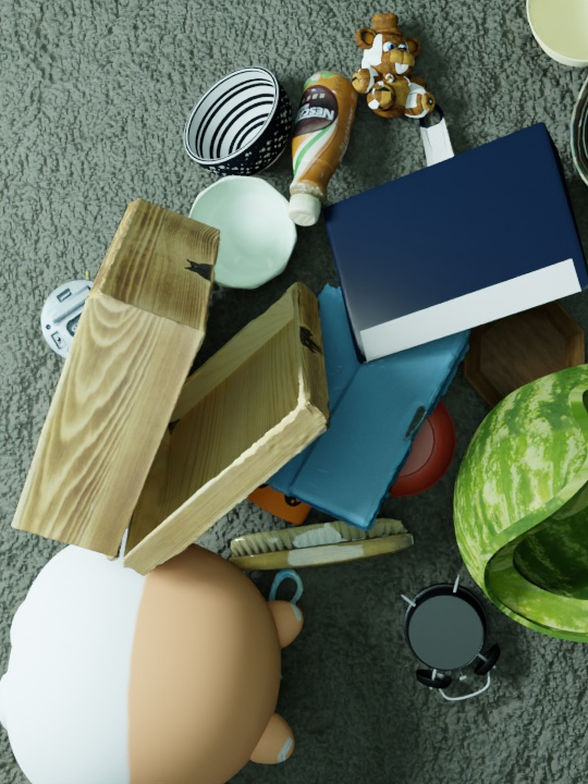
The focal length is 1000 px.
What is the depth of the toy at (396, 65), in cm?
104.9
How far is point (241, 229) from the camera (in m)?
1.028
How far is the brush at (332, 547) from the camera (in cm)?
104.3
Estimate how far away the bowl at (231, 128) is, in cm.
105.7
